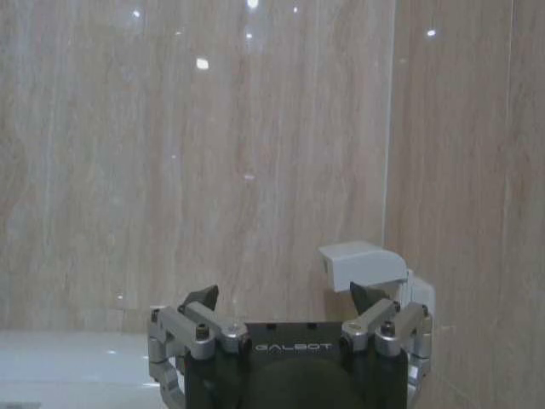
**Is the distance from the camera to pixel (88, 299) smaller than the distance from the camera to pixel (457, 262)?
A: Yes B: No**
B: No

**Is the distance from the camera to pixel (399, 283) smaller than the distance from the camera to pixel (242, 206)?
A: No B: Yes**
B: Yes

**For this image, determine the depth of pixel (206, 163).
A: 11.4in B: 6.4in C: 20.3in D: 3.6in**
C: 20.3in

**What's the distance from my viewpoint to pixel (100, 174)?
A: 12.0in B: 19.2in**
B: 19.2in

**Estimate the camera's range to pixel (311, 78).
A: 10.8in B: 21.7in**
B: 21.7in

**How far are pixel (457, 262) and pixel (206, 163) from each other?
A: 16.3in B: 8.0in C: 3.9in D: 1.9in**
A: 16.3in

